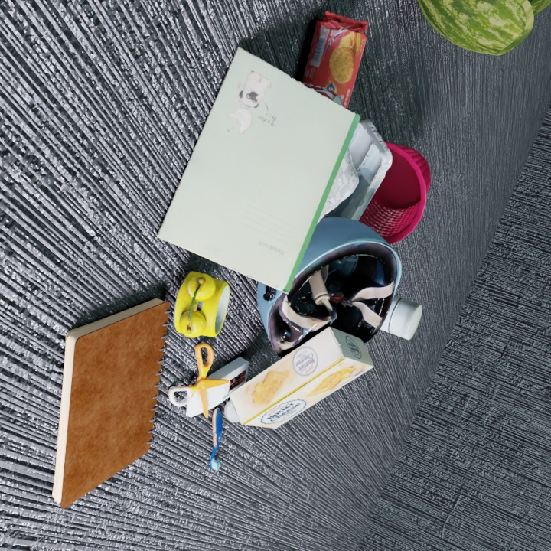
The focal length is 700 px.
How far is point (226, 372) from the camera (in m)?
1.092
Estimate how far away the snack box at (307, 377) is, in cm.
110.6
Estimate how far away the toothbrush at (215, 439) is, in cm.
116.5
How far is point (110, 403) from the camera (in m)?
0.836
